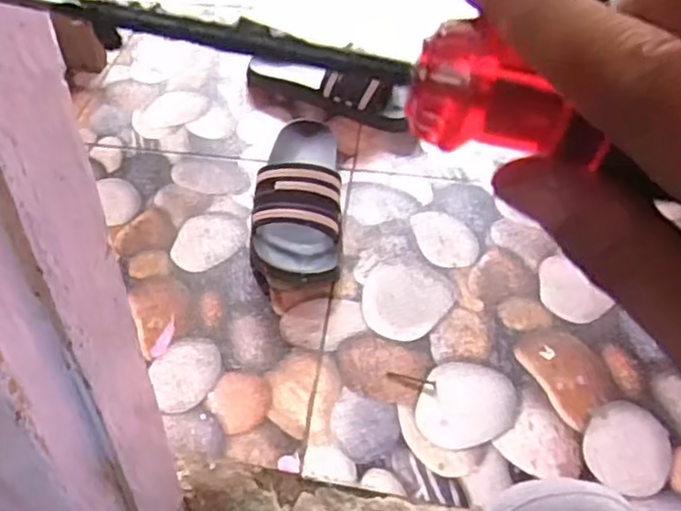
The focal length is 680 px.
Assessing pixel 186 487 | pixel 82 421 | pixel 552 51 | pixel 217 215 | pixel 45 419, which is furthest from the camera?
pixel 217 215

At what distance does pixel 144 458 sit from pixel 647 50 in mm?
400

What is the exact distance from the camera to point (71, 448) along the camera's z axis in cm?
34.6

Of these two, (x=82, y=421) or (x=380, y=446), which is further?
(x=380, y=446)

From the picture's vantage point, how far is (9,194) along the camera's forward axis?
0.780ft

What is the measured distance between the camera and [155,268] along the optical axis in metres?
0.741

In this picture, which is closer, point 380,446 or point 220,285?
point 380,446

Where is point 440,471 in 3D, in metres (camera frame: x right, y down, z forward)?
(0.082, 0.183, 0.613)

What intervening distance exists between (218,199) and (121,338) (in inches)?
18.32

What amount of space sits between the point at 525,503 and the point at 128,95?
0.762 meters

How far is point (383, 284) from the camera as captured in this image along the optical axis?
2.418 ft

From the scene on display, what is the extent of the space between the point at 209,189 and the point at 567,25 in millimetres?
729

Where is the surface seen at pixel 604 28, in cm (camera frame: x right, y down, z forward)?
(4.7, -4.1, 12.7)

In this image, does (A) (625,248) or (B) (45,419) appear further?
(B) (45,419)

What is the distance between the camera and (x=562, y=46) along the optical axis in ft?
0.433

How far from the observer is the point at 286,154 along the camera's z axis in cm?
83.1

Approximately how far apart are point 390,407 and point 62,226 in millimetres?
427

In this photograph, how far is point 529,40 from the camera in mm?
136

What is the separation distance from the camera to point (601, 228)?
14.7cm

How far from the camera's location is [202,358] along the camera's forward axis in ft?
2.188

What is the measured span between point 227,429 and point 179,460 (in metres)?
0.051

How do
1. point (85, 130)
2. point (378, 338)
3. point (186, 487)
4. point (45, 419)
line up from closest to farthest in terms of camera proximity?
1. point (45, 419)
2. point (186, 487)
3. point (378, 338)
4. point (85, 130)

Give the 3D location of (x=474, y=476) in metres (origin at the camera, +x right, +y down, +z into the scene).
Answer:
(0.109, 0.185, 0.611)
